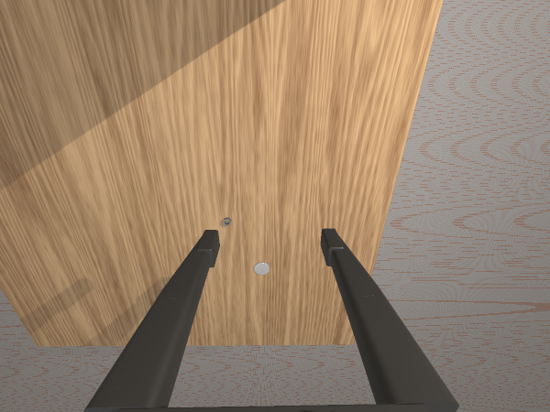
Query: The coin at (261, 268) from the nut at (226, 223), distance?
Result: Approximately 8.7 cm.
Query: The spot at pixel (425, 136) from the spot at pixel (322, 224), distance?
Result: Approximately 112.2 cm.
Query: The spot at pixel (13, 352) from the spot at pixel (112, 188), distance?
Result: Approximately 250.2 cm.
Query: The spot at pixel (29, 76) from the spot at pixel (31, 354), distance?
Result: Approximately 249.6 cm.
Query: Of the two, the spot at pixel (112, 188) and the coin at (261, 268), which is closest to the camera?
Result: The spot at pixel (112, 188).
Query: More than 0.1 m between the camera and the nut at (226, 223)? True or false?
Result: True.
